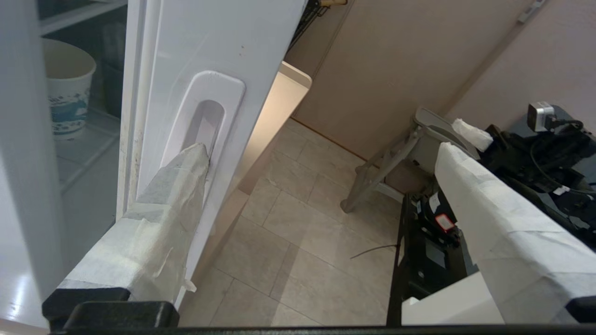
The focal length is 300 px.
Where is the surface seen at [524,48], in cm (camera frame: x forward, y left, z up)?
(148.9, -113.2, 61.5)

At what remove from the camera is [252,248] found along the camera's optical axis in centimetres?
138.9

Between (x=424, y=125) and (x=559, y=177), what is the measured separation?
1.10m

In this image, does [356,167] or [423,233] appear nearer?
[423,233]

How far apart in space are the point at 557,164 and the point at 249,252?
3.784 feet

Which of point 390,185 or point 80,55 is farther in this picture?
point 390,185

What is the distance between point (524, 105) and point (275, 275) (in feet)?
5.12

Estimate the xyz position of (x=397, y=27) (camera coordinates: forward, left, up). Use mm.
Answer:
(1690, -562, 814)

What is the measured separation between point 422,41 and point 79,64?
174.3cm

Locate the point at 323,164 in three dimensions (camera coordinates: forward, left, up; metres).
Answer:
(2.042, -0.179, 0.055)

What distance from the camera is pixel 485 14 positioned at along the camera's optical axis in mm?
1519

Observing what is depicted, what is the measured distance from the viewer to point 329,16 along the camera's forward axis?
178.9cm

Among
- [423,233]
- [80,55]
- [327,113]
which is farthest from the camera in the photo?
[327,113]

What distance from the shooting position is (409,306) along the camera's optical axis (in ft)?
1.52

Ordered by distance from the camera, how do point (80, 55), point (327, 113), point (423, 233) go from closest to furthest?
1. point (80, 55)
2. point (423, 233)
3. point (327, 113)

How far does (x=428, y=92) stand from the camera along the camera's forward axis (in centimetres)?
180.7

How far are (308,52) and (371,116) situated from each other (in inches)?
23.10

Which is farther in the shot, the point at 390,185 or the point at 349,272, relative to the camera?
the point at 390,185

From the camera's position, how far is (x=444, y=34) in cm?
162.6

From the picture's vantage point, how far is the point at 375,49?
5.871ft

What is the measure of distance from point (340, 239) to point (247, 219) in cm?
54.8

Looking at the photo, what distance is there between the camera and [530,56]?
149.8cm

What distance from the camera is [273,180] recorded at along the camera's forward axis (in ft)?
5.66
